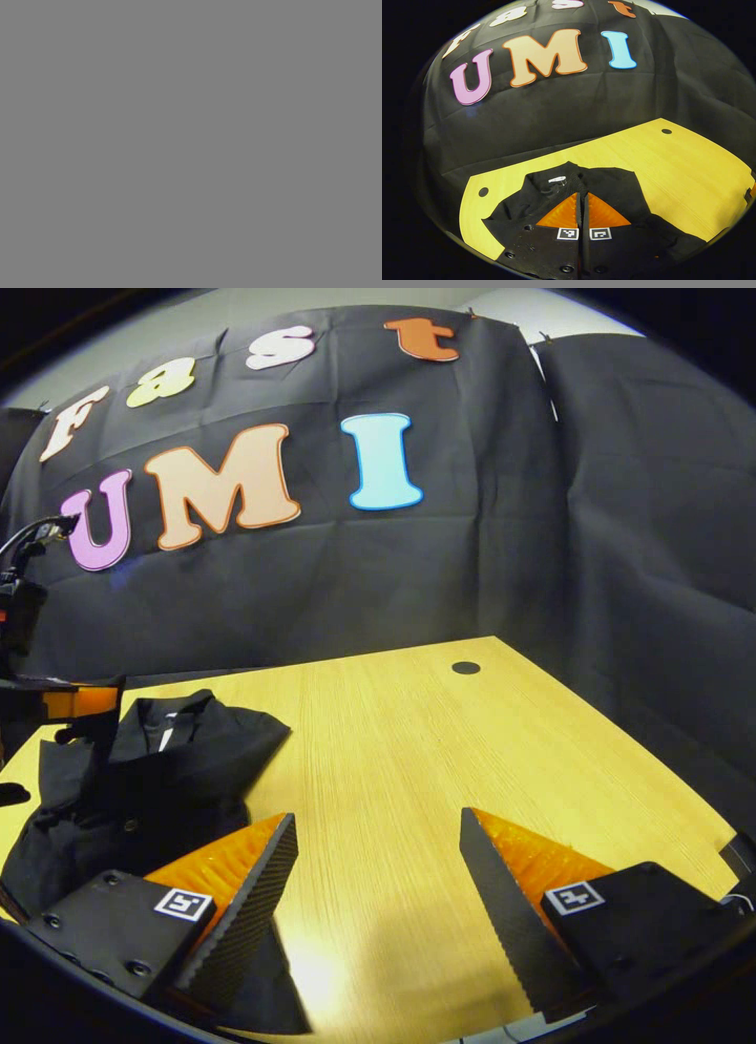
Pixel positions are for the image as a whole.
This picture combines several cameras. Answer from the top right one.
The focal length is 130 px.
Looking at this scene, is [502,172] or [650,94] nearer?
[502,172]

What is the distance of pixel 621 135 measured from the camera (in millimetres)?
493

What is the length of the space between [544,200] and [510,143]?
0.383m

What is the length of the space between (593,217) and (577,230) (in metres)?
0.024

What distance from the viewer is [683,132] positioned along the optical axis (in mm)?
398

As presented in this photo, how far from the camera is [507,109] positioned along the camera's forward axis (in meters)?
0.473

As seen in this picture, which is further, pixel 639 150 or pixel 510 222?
pixel 639 150

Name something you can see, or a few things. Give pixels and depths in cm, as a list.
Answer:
- yellow wooden table (686,167): 24.0 cm
- black button-front garment (619,186): 25.9 cm

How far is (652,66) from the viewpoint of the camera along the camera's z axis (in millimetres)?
402

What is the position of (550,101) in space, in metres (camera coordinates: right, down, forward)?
(-0.081, -0.186, 0.499)

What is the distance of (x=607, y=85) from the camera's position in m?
0.511

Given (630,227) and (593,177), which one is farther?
(593,177)

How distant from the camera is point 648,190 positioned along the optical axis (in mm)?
233

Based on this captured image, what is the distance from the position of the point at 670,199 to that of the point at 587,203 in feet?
0.803

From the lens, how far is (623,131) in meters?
0.520

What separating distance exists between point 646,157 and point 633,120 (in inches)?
13.01

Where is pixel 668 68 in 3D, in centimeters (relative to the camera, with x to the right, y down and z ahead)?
(49.2, -43.1, 36.8)

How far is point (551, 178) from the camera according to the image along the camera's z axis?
337mm
